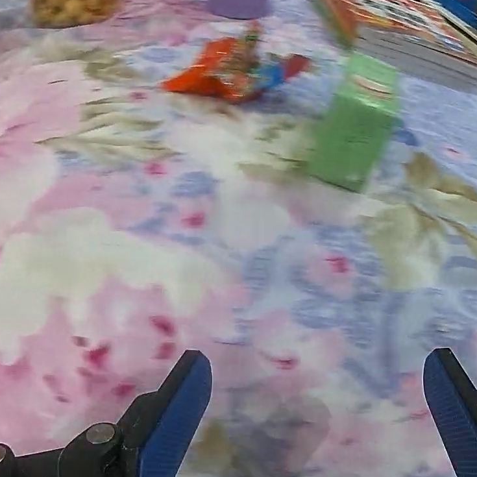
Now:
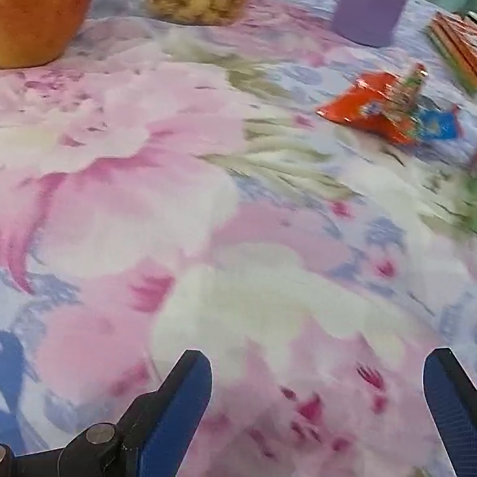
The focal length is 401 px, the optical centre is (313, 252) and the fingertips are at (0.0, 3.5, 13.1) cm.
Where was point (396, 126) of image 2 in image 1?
[228, 84]
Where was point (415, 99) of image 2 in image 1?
[253, 56]
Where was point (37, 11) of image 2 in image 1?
out of view
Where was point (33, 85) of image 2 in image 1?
out of view
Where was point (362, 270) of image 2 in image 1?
[168, 223]
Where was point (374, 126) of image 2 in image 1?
[212, 89]
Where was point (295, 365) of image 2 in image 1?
[92, 316]
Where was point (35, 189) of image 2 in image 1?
out of view
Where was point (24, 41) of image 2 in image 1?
out of view
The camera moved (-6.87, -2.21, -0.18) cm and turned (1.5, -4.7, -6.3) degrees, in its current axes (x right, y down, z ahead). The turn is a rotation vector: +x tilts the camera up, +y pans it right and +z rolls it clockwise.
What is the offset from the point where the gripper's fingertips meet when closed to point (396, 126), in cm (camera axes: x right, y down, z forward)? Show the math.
Same point in image 1: (228, 84)
Lens distortion: too large to triangulate
Depth ≈ 22.1 cm
Right of the camera ≈ 4.8 cm
Down from the camera ≈ -7.3 cm
From the fingertips = (right, down, depth) - fingertips = (4.8, -7.3, 22.1) - (0.0, 3.5, 13.1) = (4.8, -10.8, 9.0) cm
Between the fingers? no
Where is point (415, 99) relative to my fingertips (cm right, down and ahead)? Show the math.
Same point in image 1: (253, 56)
Lens distortion: too large to triangulate
Depth ≈ 23.0 cm
Right of the camera ≈ 6.3 cm
Down from the camera ≈ -9.5 cm
From the fingertips = (right, down, depth) - fingertips = (6.3, -9.5, 23.0) - (0.0, 3.5, 13.1) = (6.3, -13.0, 9.9) cm
Between the fingers? no
